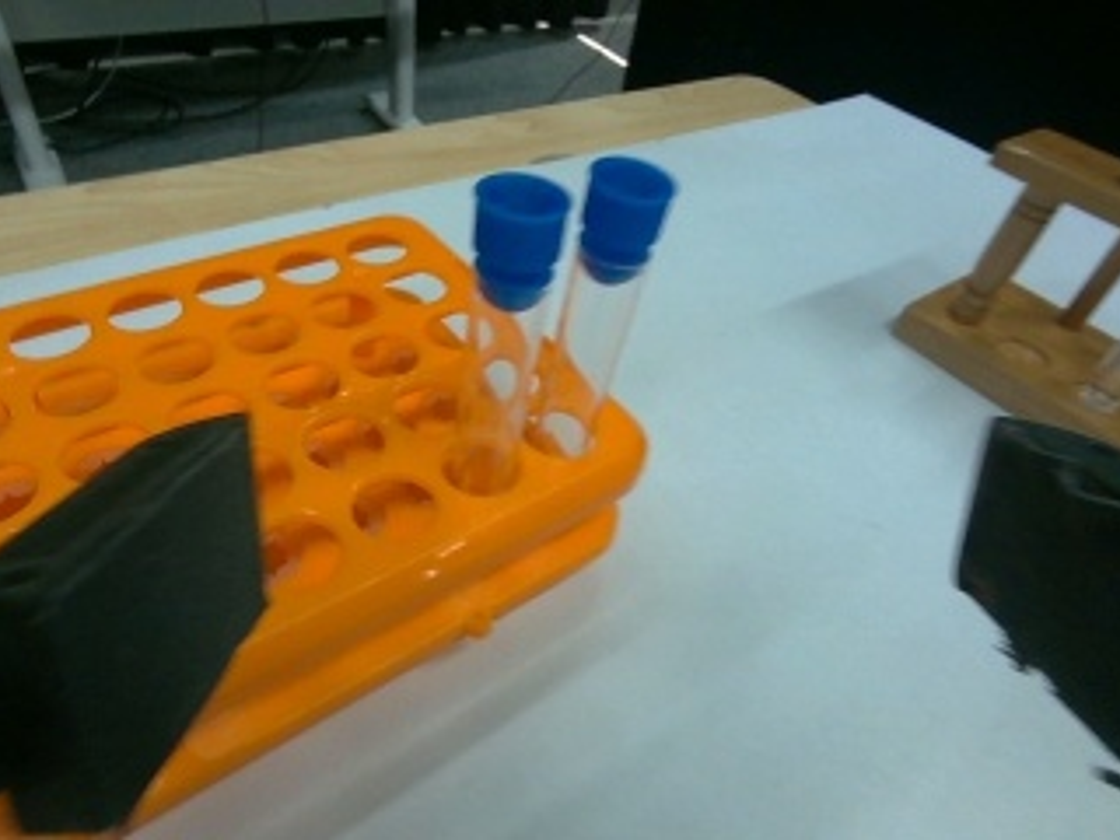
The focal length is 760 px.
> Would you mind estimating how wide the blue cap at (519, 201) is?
1.4 cm
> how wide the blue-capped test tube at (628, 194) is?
1.4 cm
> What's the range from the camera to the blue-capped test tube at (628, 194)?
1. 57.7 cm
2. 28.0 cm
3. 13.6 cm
3
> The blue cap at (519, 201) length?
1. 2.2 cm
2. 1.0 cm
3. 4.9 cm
1
